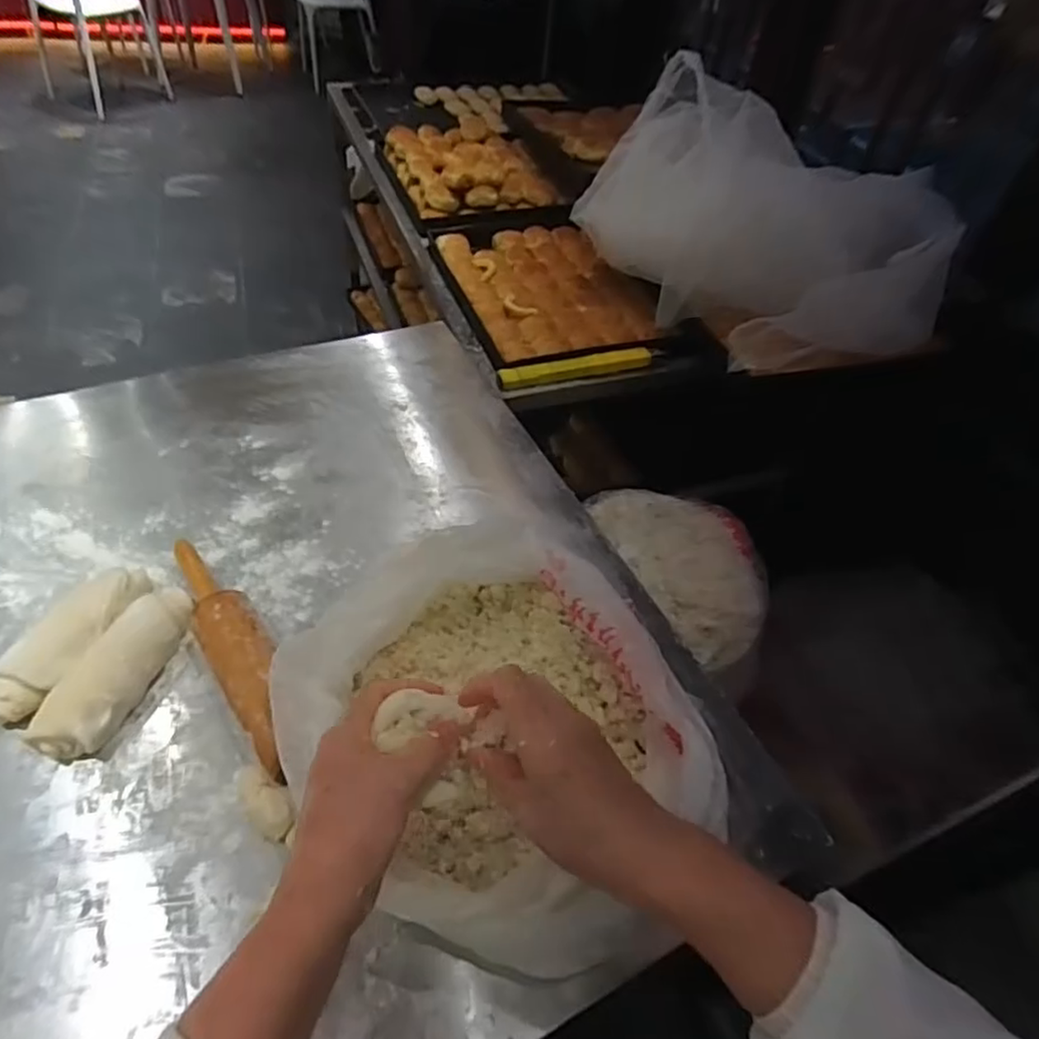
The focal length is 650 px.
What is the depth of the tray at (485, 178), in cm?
133.0
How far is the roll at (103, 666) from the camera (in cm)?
52.8
